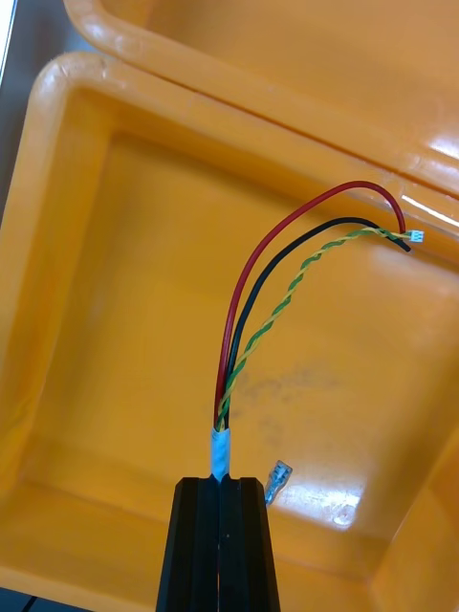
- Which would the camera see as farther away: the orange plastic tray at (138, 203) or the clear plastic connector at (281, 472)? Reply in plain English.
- Probably the clear plastic connector.
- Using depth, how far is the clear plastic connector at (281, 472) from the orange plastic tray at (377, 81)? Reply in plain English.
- ~27.3 centimetres
